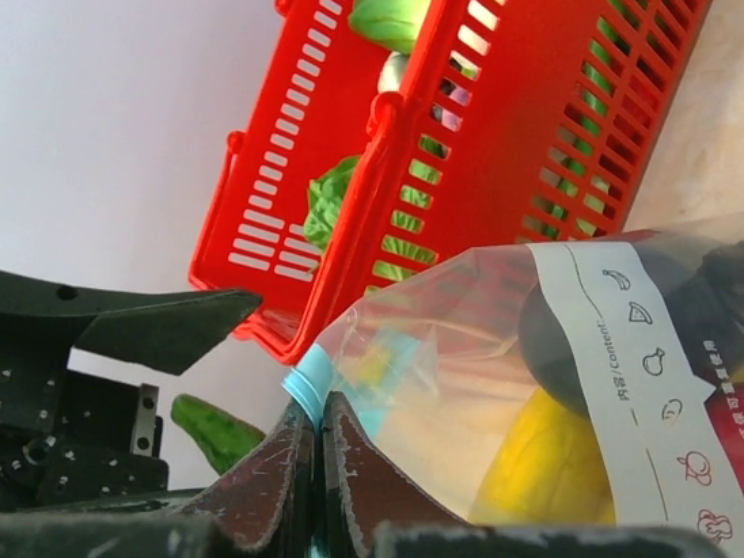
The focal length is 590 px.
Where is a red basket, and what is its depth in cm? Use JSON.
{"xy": [546, 150], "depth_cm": 38.5}
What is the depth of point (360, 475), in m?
0.09
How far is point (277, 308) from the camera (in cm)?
60.2
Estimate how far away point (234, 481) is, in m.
0.09
